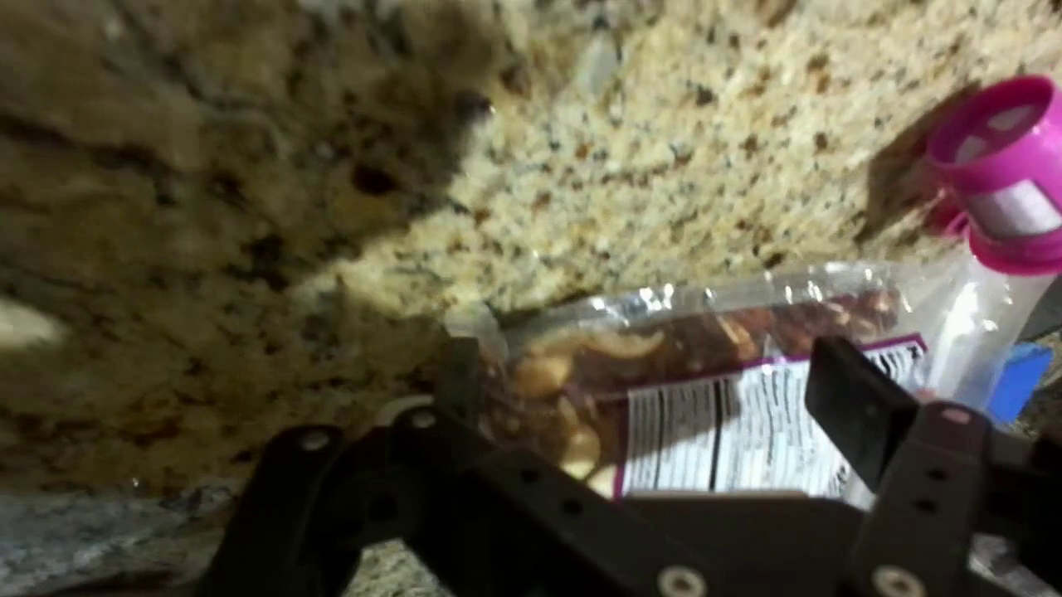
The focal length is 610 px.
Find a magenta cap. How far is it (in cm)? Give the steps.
Pixel: (993, 148)
Edge pixels: (994, 84), (994, 269)
Apparent size = 269 − 84 = 185 px
Physical size ≈ 6.2 cm
Depth = focal length × physical size / apparent size = 610 × 6.2 / 185 = 20.4 cm
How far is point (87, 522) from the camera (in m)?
0.189
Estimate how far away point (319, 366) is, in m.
0.177
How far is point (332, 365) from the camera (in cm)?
17.8
